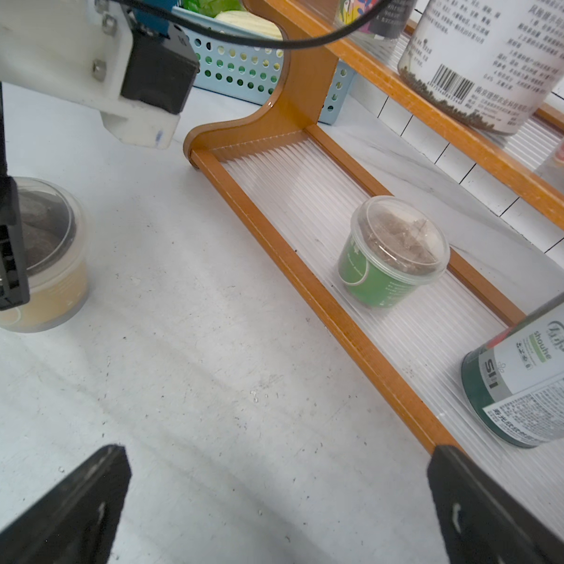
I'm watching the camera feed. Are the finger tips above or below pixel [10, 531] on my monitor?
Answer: above
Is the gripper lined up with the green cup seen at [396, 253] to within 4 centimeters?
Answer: no
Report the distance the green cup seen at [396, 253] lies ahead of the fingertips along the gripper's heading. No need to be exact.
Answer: about 15 centimeters
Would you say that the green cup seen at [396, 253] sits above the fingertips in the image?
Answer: yes
